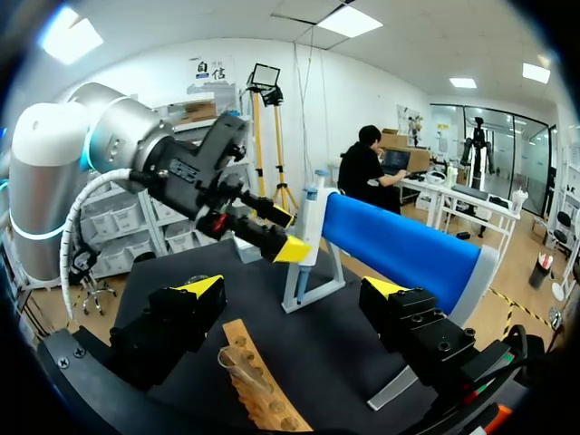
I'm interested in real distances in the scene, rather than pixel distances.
<question>Based on this photo, what's the distance between point <156, 141> and point <429, 77>? No need to be exact.</question>
<answer>approximately 4.9 m</answer>
<question>is point <265, 81> closer than 0.8 m to the camera
True or false?</question>
<answer>false</answer>
<question>Which one's nearer, point <422, 82> or point <429, 77>?</question>
<answer>point <429, 77></answer>
